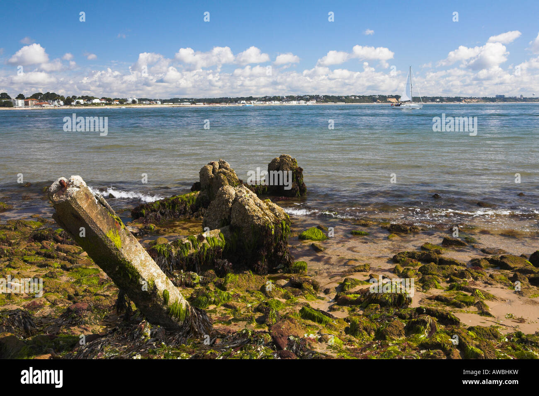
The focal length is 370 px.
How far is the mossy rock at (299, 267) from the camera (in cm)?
758.2
